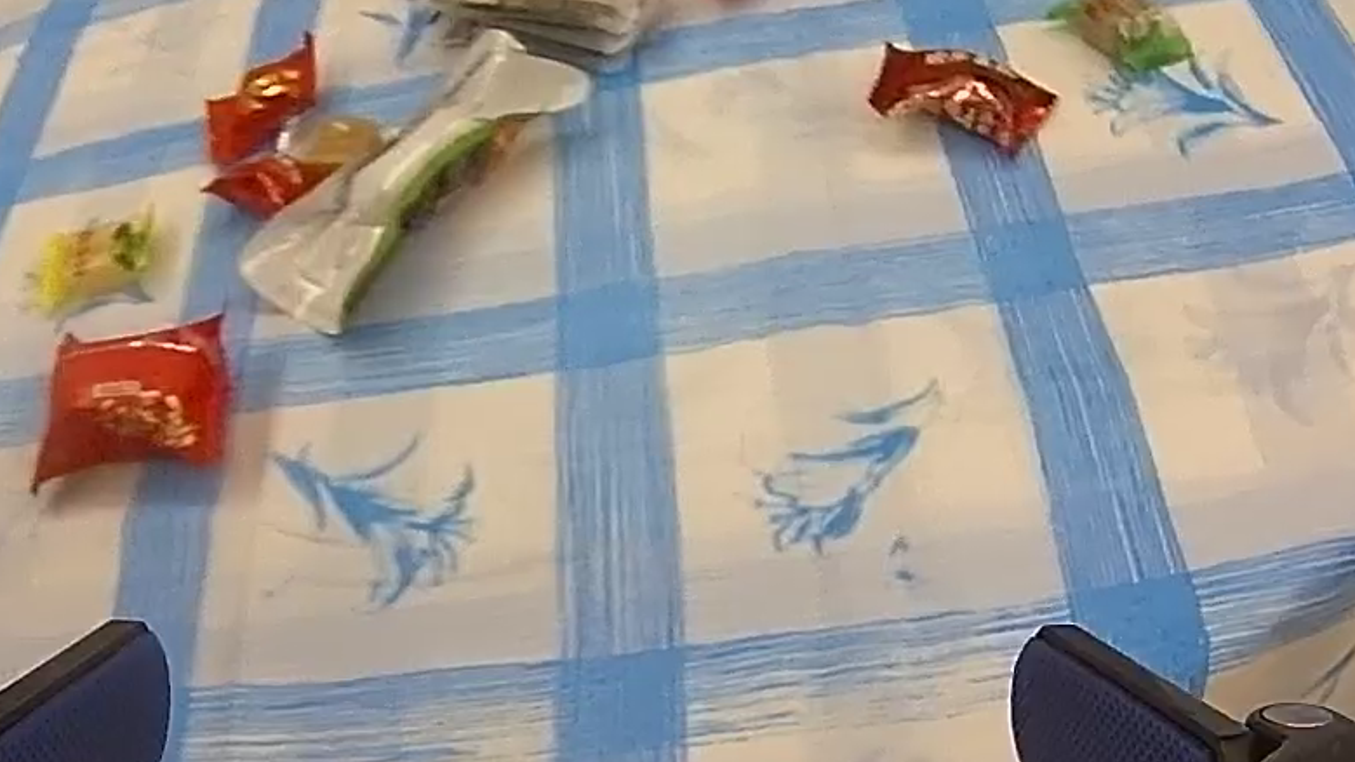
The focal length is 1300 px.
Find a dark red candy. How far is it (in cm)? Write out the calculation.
Location: (985, 96)
Edge pixels: (883, 70), (1044, 120)
Size in the image = √((1044 - 883)² + (120 - 70)²) = 169 px
Real size ≈ 5.1 cm
Depth = focal length × real size / size in the image = 1300 × 5.1 / 169 = 39.2 cm
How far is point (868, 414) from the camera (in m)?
0.319
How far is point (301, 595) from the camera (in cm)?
31.9
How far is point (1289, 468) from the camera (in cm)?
28.1
